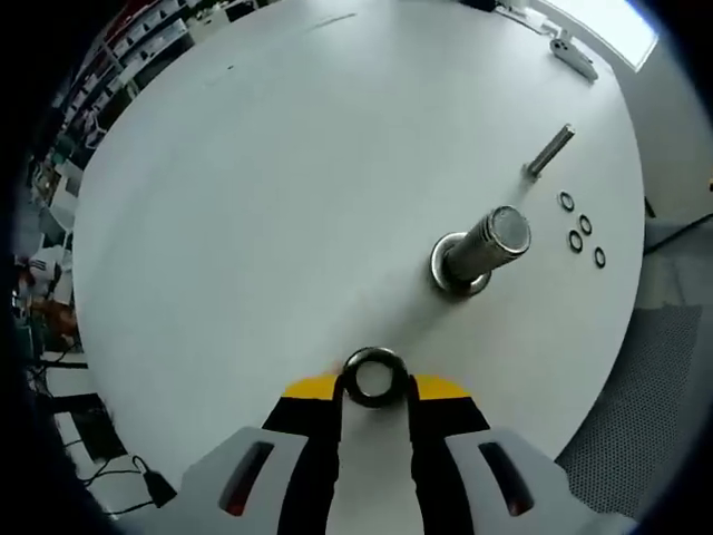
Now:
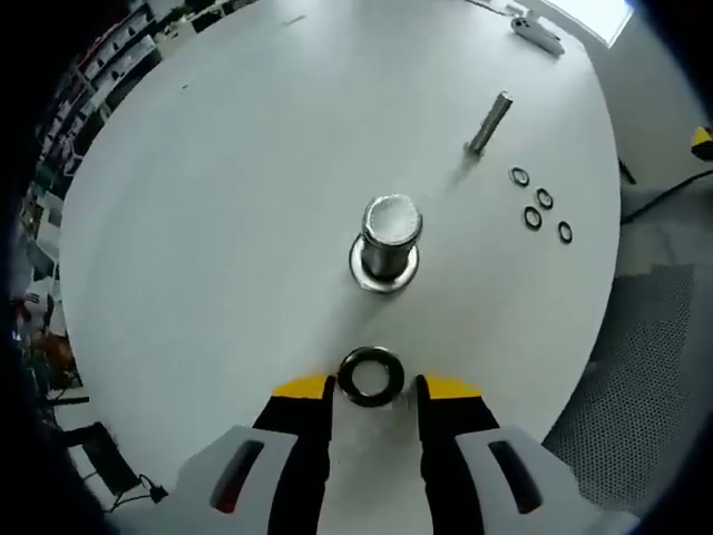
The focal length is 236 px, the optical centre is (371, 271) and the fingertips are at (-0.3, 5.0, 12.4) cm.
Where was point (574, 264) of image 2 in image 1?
[603, 288]
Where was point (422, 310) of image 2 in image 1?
[467, 319]
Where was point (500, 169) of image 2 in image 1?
[551, 193]
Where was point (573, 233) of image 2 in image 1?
[606, 259]
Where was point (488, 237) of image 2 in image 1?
[540, 255]
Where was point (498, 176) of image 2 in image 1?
[549, 199]
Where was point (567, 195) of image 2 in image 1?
[604, 223]
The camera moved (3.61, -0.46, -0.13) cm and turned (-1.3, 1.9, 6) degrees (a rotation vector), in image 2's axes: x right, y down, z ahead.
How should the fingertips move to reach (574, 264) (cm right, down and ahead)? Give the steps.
Same point in image 1: (603, 288)
Lens distortion: too large to triangulate
Depth ≈ 13.4 cm
Right of the camera ≈ 15.9 cm
Down from the camera ≈ -0.5 cm
From the fingertips = (right, down, depth) - fingertips = (15.9, -0.5, 13.4) - (-0.3, 5.0, 12.4) = (16.2, -5.5, 1.0) cm
Between the fingers? no
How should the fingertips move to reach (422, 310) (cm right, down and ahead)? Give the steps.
Same point in image 1: (467, 319)
Lens distortion: too large to triangulate
Depth ≈ 13.0 cm
Right of the camera = (x - centre x) · depth / focal length = (422 - 371) · 13.0 / 236 = 2.8 cm
Down from the camera = (y - centre y) · depth / focal length = (310 - 271) · 13.0 / 236 = 2.1 cm
From the fingertips = (right, down, depth) - fingertips = (2.8, 2.1, 13.0) - (-0.3, 5.0, 12.4) = (3.1, -2.9, 0.6) cm
Between the fingers? no
